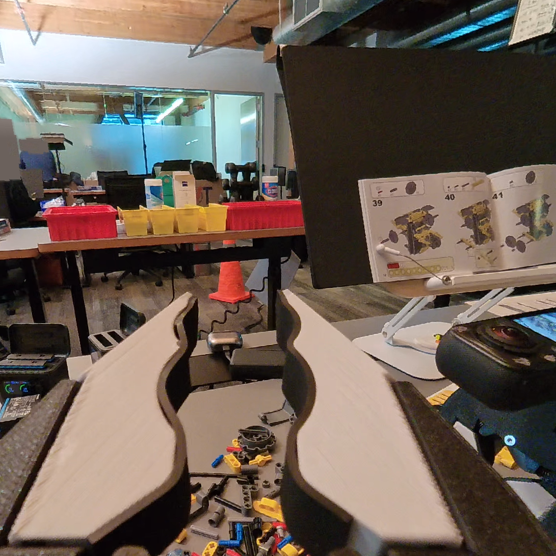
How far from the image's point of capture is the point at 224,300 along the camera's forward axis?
11.384ft

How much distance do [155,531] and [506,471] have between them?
376 mm

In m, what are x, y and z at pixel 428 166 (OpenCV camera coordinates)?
(0.185, -0.131, 0.560)

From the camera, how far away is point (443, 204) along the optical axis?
1.810ft

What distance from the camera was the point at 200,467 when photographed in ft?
1.21

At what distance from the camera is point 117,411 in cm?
8.0

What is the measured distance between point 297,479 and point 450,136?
0.59 meters

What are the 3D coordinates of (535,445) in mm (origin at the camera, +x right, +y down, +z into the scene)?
(141, 94, 227)

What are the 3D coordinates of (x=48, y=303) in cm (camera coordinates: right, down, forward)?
(-199.9, 24.0, 339.9)

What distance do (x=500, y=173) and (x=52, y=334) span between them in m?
0.61

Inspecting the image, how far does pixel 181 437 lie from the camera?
0.244ft

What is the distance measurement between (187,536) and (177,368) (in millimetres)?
266

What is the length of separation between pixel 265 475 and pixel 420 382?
0.28m

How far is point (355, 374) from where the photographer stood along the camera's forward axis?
0.316ft

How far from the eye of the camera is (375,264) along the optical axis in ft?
1.68

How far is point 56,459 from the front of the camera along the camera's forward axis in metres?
0.07

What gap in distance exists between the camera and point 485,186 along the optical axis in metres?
0.57
